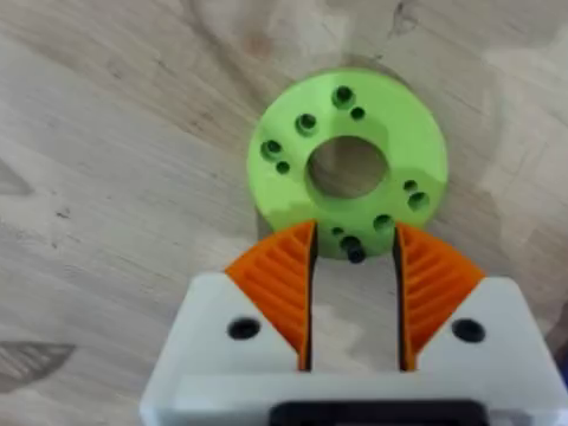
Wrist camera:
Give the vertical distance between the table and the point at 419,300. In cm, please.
11.2 centimetres
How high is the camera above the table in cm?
19.6 centimetres
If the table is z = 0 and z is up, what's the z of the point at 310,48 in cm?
0.0 centimetres
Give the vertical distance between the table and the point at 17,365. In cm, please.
0.0 centimetres
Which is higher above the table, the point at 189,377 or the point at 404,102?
the point at 189,377
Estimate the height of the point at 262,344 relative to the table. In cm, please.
12.9 centimetres
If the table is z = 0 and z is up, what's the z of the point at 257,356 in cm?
13.2 centimetres
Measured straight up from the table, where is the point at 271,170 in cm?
2.3 centimetres
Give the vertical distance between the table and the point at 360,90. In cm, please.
2.0 centimetres
